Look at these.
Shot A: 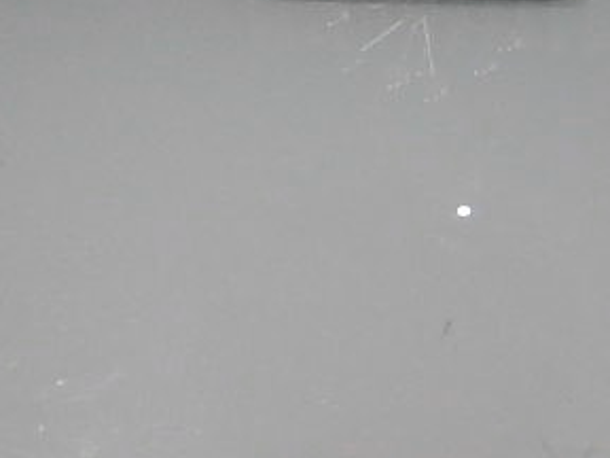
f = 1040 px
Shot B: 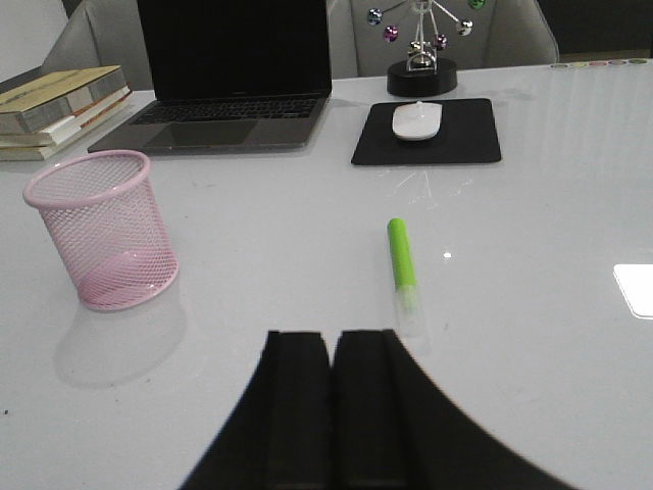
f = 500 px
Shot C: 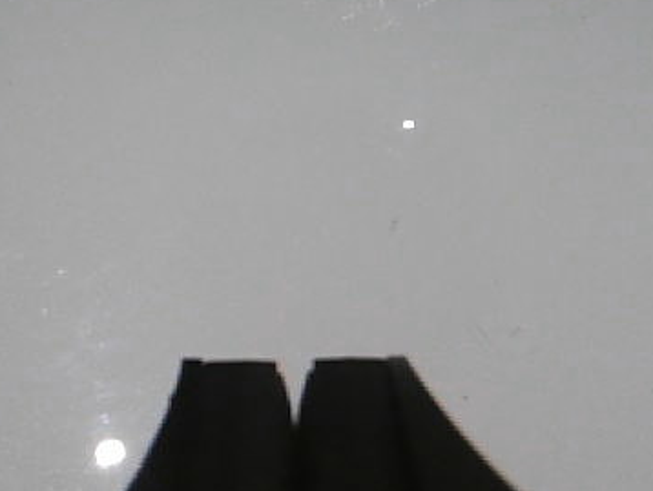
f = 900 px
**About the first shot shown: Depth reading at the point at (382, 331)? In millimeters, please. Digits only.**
337

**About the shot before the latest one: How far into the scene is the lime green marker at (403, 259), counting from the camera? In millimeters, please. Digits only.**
392

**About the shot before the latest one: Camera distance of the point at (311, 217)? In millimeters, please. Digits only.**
486

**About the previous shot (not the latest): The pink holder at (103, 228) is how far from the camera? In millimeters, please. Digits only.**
361

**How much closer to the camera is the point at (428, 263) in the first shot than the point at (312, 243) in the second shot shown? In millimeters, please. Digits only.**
82

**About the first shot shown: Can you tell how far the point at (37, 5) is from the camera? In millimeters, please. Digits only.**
548

